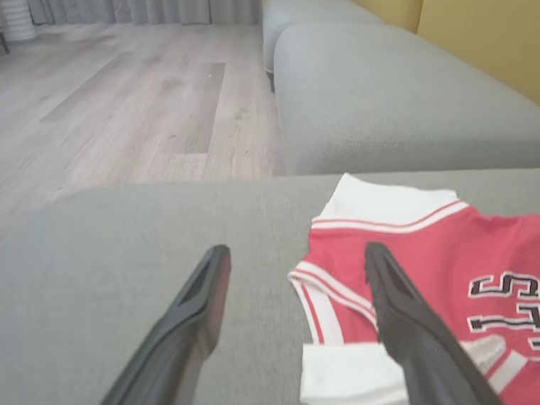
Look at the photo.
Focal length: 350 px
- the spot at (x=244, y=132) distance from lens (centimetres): 144.5
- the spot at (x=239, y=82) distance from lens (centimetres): 199.1
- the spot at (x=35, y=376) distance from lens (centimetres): 23.7
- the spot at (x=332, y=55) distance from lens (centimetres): 100.2
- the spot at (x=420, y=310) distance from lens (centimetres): 7.5
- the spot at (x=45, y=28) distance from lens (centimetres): 327.1
